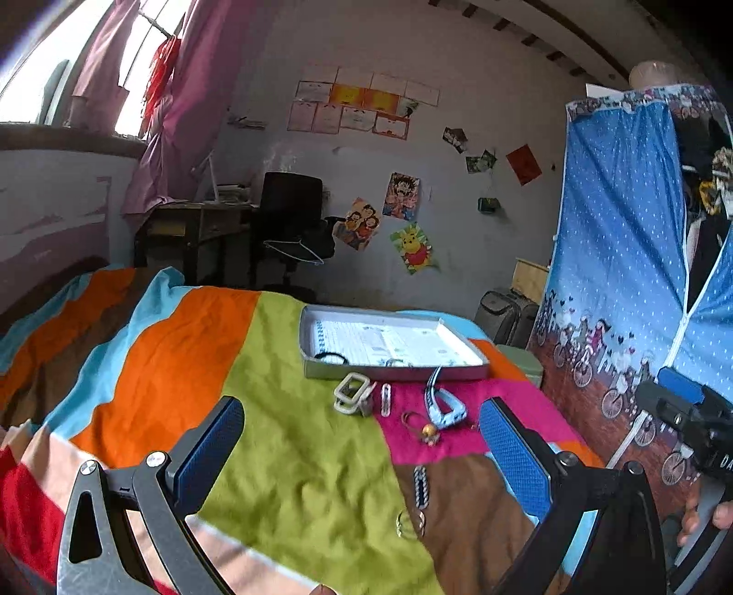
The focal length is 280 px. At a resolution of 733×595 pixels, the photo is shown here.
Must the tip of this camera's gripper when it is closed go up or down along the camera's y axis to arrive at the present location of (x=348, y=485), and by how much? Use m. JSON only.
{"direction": "down", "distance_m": 0.148}

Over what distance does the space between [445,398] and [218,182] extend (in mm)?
2326

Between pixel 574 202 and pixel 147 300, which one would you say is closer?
pixel 147 300

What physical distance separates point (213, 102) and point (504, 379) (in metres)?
1.931

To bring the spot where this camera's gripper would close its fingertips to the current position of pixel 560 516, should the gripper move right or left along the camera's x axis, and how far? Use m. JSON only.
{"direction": "right", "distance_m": 0.048}

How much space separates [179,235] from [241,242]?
4.000 feet

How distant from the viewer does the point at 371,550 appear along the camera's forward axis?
7.91 inches

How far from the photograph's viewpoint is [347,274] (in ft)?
7.577

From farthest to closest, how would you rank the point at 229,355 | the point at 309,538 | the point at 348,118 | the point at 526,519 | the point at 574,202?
1. the point at 348,118
2. the point at 574,202
3. the point at 229,355
4. the point at 526,519
5. the point at 309,538

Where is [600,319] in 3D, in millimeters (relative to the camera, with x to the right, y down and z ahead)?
(906, 3, 788)

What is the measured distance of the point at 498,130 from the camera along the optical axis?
1.925m

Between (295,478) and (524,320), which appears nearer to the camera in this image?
(295,478)

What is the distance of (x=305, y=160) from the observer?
1938 millimetres

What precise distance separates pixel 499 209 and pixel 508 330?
1.425 m

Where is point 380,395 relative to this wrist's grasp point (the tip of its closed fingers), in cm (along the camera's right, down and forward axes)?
(2.9, 8.8, 31.2)

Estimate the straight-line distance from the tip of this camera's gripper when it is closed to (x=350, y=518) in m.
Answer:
0.197

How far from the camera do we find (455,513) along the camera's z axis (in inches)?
9.78

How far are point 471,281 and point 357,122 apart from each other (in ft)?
5.546

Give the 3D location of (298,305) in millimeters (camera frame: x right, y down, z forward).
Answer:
(-164, -35, 710)

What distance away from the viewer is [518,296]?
1.439 m

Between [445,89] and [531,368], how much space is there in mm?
2324

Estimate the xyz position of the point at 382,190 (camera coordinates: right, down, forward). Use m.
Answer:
(0.162, -1.023, 2.085)

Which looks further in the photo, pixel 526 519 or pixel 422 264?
pixel 422 264

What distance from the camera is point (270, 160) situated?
1.901m

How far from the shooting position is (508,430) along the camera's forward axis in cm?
8.2

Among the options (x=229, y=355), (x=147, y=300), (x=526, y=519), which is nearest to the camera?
(x=526, y=519)

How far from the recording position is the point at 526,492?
6.3cm
